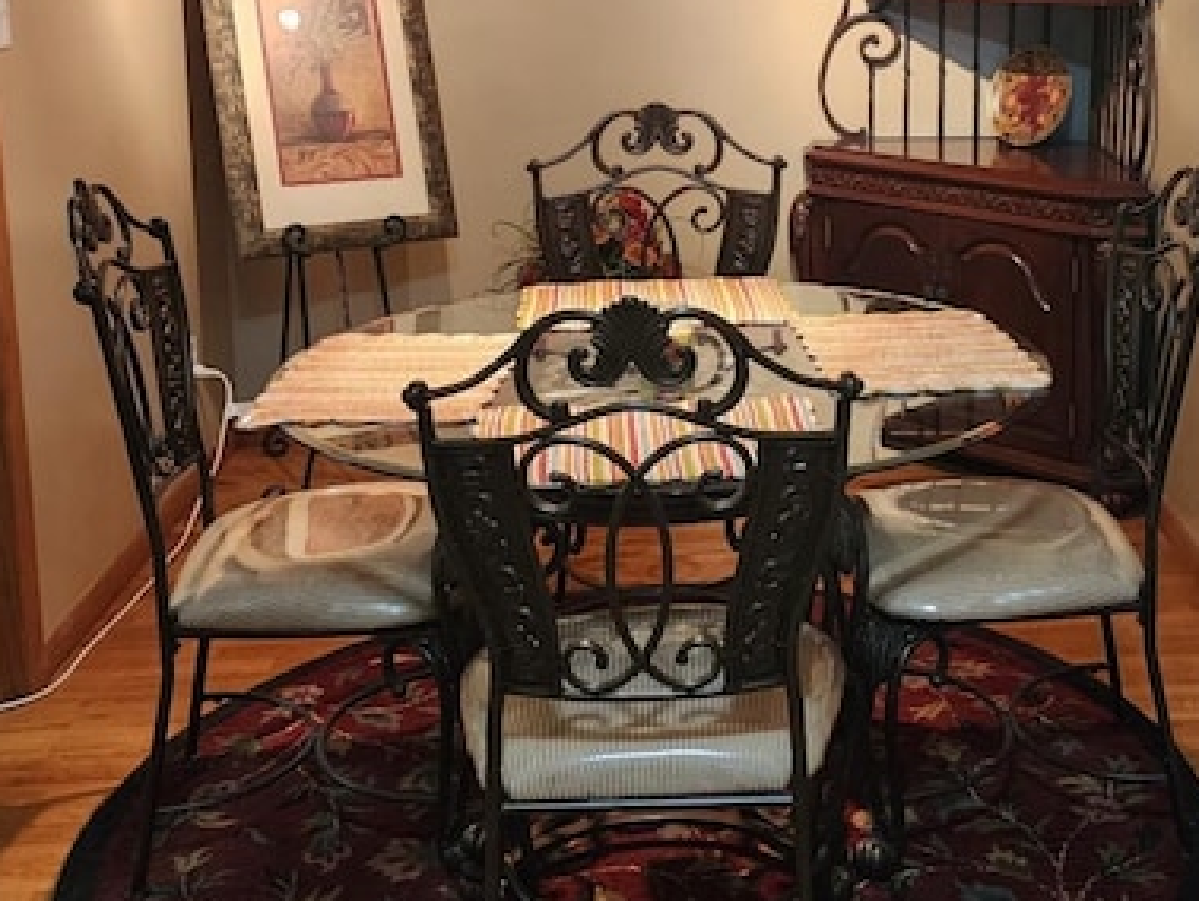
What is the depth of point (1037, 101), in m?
4.41
